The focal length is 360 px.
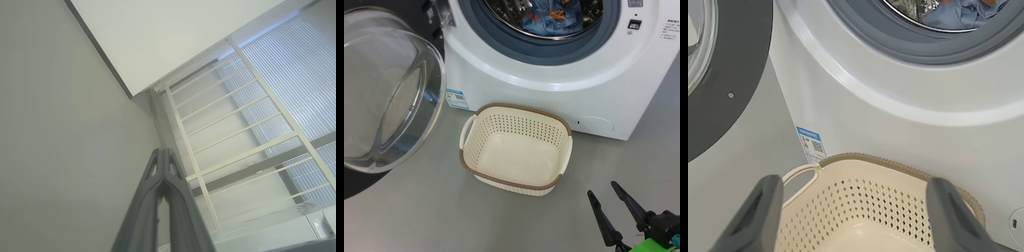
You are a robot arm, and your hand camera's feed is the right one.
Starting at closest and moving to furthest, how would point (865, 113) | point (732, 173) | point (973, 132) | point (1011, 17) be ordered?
1. point (1011, 17)
2. point (973, 132)
3. point (865, 113)
4. point (732, 173)

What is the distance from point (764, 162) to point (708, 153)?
18.1cm

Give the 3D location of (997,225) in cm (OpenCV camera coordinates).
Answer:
(19.5, 13.8, 50.5)

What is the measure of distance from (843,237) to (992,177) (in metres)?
0.283

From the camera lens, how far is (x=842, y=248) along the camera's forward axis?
0.611m

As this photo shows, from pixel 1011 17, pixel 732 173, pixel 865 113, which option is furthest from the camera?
pixel 732 173

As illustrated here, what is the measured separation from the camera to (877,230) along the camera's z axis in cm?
61.9

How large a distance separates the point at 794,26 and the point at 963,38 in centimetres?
25.9

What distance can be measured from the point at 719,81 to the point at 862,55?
0.648ft

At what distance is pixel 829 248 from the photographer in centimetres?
61.0

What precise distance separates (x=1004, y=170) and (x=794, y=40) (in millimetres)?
351

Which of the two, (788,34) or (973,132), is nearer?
(973,132)

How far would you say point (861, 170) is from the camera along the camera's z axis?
59.1cm

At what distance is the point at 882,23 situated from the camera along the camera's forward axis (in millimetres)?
489

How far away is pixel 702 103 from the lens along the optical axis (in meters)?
0.476

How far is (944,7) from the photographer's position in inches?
20.26

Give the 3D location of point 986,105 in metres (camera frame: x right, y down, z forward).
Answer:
(0.153, -0.023, 0.431)

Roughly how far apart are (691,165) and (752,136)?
0.164 meters

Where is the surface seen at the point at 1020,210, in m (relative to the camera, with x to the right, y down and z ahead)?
(0.208, 0.107, 0.466)

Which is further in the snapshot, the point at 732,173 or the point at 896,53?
the point at 732,173

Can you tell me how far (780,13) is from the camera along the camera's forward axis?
1.774ft

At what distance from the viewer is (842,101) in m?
0.566

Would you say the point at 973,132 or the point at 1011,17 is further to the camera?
the point at 973,132
